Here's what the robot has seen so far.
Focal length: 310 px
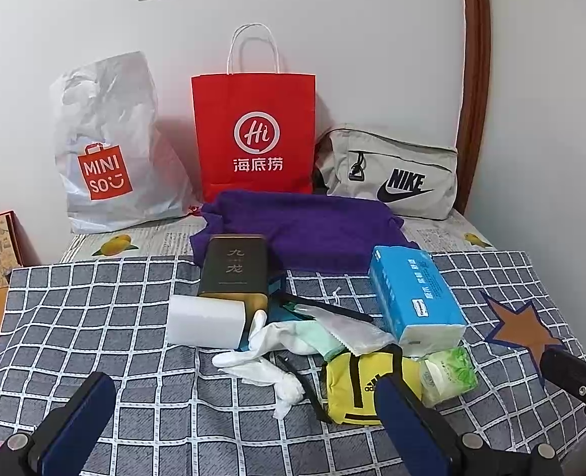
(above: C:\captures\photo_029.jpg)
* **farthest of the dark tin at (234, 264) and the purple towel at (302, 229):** The purple towel
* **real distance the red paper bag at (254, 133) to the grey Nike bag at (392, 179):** 11.7 in
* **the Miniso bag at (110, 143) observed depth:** 16.8 in
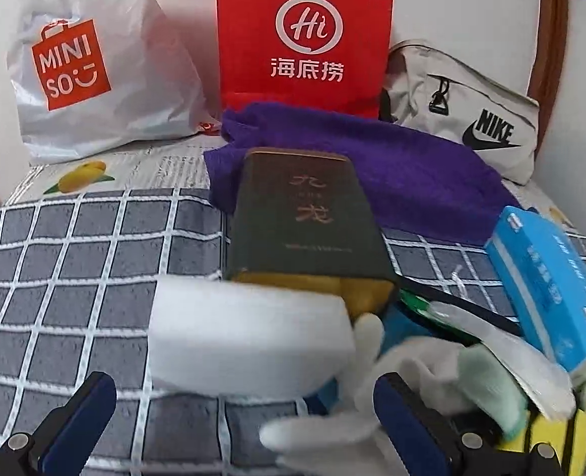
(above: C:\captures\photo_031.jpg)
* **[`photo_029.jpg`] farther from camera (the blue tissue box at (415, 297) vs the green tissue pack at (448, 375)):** The blue tissue box
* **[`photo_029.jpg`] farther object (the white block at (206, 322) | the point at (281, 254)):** The point at (281, 254)
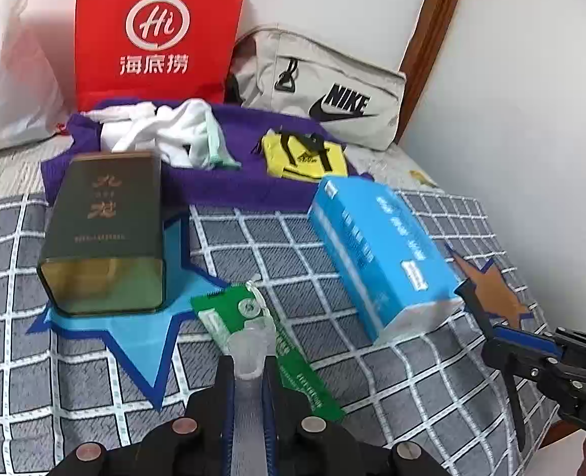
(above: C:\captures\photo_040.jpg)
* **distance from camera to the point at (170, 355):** 6.9 in
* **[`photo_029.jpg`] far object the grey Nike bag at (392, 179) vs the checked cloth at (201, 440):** The grey Nike bag
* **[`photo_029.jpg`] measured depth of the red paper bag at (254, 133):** 22.3 in
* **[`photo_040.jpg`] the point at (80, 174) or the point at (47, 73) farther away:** The point at (47, 73)
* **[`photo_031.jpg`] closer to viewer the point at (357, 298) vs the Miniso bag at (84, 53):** The point at (357, 298)
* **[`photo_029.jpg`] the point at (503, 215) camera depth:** 28.2 in
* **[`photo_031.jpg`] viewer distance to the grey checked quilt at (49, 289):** 6.5 in
